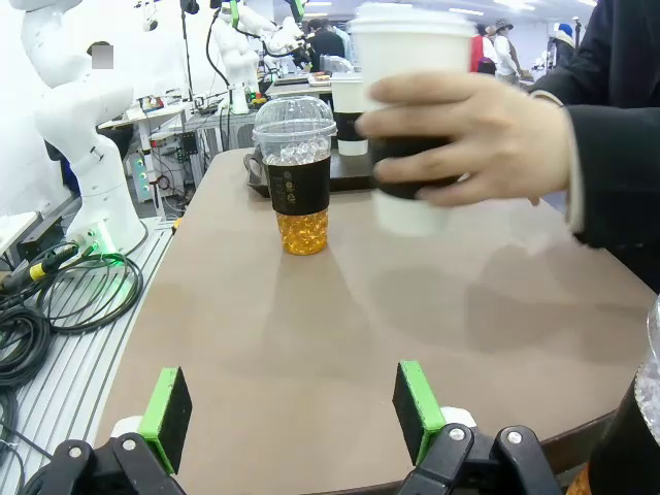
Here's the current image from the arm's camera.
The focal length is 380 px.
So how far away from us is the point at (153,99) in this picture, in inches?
approximately 102.0 in
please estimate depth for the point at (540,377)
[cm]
approximately 23.5 cm
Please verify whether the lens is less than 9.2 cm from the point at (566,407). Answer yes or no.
no
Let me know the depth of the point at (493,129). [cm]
approximately 19.8 cm
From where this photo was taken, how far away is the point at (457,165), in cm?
approximately 21.0 cm
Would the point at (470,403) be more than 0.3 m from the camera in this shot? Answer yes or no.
no
